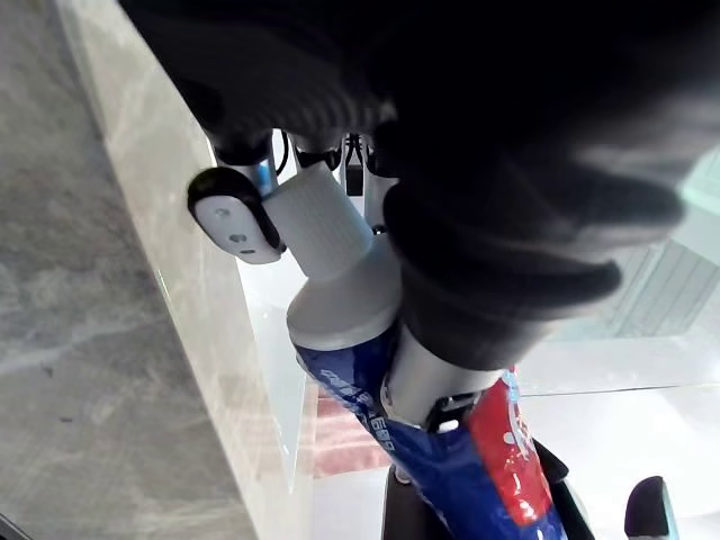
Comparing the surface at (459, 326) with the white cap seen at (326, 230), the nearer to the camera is the surface at (459, 326).
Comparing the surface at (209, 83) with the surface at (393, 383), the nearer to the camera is the surface at (209, 83).
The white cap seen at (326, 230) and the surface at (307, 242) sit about 6 mm from each other.
